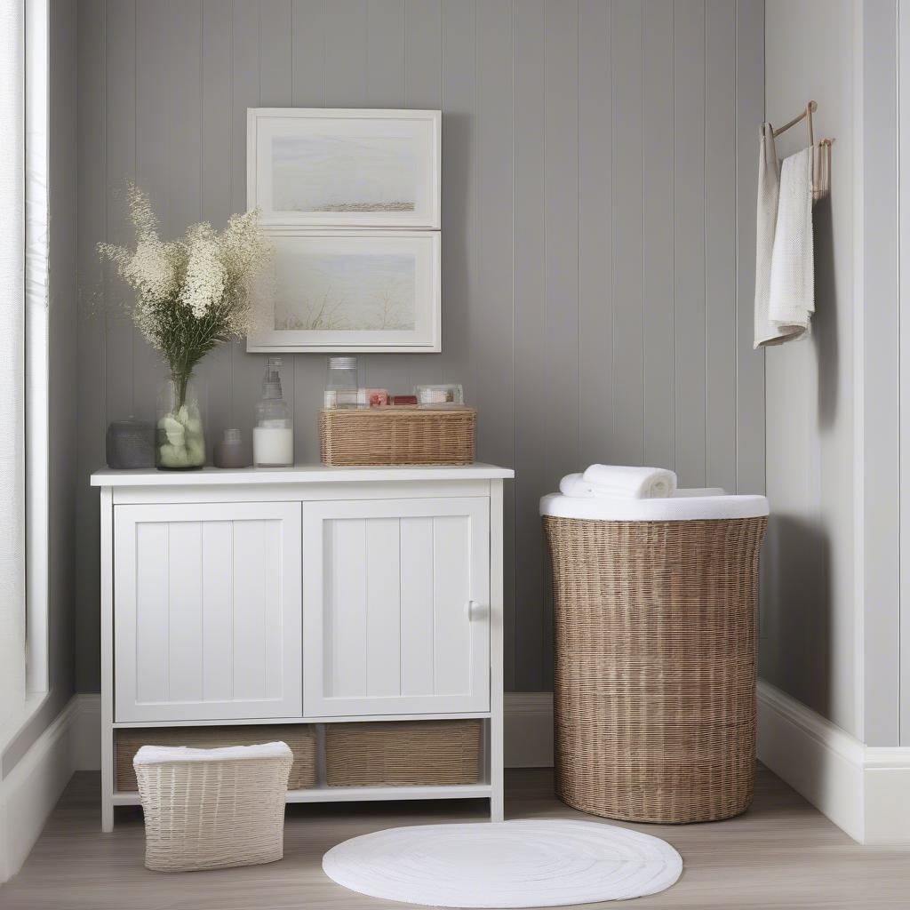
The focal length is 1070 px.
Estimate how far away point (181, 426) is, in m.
2.543
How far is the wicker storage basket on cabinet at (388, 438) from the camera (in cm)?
249.8
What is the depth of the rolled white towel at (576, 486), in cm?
249.4
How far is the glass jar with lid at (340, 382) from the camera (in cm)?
268.4
